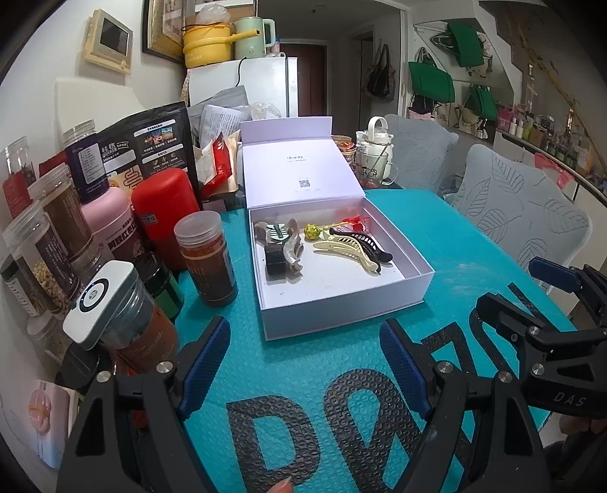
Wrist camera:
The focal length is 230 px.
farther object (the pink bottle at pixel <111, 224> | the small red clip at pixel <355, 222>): small red clip
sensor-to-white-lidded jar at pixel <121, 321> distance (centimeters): 15.9
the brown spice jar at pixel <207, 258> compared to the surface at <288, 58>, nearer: brown spice jar at pixel <207, 258>
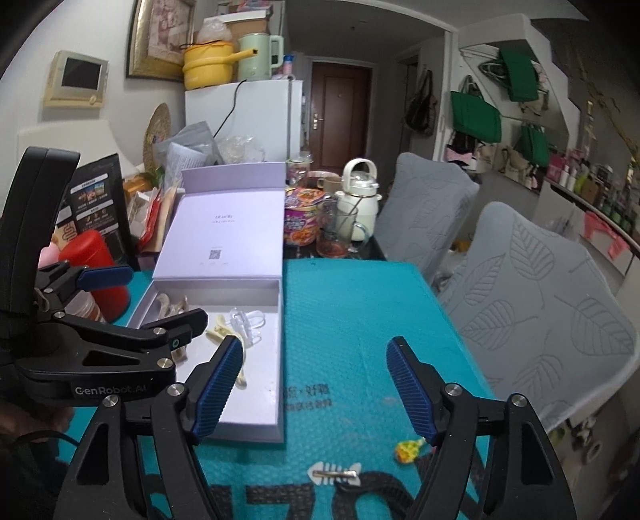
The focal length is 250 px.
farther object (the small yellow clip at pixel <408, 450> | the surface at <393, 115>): surface at <393, 115>
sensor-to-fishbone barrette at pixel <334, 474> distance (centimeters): 19.1
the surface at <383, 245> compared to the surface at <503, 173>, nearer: surface at <383, 245>
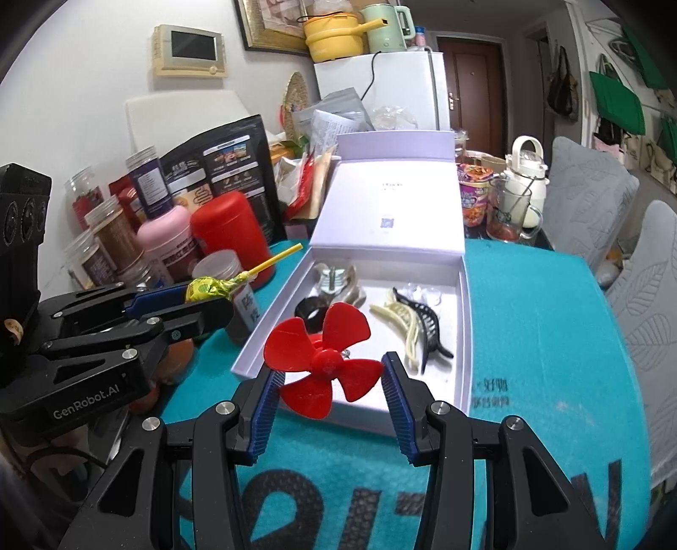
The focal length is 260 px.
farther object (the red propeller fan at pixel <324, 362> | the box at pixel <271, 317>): box
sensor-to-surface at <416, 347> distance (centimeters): 28.4
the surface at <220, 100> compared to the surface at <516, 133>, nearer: surface at <220, 100>
